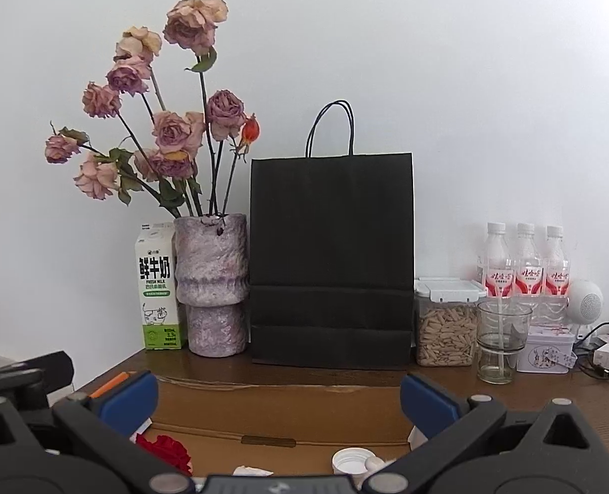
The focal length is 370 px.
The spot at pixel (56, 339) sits 81.7 cm from the camera.
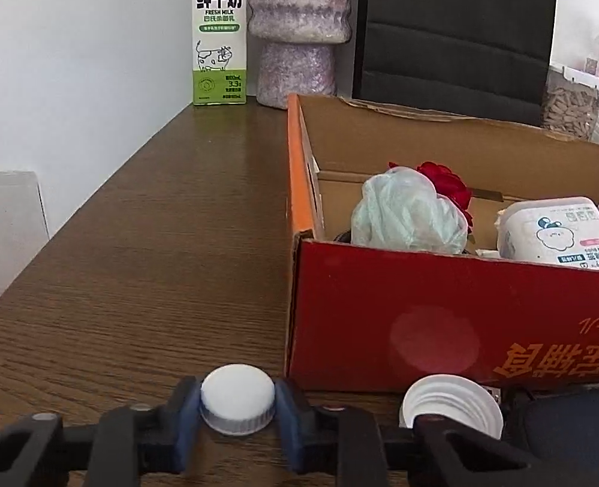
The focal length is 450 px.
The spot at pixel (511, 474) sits 6.6 cm from the camera.
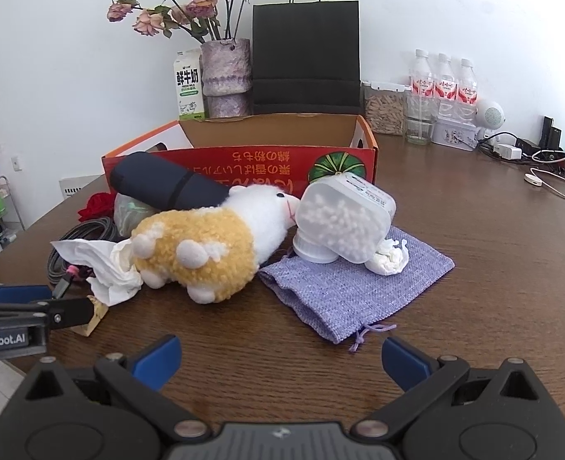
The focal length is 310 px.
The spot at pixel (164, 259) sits 20.5 cm from the camera.
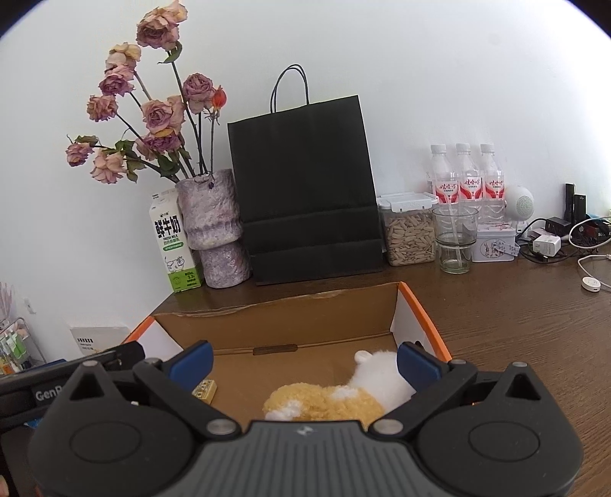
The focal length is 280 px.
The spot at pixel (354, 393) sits 19.1 cm from the camera.
